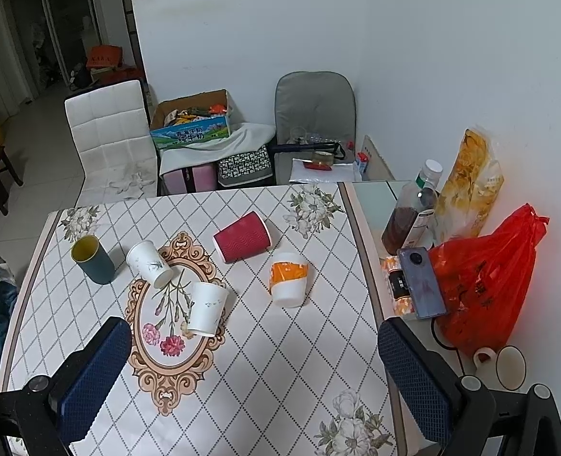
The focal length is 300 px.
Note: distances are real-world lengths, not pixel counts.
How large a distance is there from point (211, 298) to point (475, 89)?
80.0 cm

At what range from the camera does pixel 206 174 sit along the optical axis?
1.354 m

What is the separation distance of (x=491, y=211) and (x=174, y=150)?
51.49 inches

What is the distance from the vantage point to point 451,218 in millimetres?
652

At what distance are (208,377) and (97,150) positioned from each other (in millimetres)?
1312

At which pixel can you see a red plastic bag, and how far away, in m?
(486,283), 0.461 m

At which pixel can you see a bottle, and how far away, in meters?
(410, 215), 0.610 meters

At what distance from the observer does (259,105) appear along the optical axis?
141.7cm

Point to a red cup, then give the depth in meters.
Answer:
(243, 239), 0.636 meters

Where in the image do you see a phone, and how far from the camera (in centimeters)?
(423, 283), 56.8 centimeters

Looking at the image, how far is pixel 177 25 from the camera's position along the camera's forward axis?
3.410ft

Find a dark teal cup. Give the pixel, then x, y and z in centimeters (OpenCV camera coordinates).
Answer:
(92,259), at (-39.6, 6.8, 53.4)

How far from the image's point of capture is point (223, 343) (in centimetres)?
54.6

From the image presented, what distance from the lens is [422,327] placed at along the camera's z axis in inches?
22.93

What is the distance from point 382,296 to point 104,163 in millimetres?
1429

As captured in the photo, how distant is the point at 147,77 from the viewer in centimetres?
121.1

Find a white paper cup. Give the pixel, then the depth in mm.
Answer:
(150, 263), 588 mm

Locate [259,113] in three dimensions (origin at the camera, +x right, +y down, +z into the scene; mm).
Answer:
(-99, -593, 1446)

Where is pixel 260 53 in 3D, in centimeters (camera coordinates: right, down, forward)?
(-7.7, -81.8, 121.4)

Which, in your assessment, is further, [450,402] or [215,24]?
[215,24]

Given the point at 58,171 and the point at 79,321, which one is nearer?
the point at 79,321

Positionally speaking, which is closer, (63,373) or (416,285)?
(63,373)

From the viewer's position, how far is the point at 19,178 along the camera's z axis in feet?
6.317
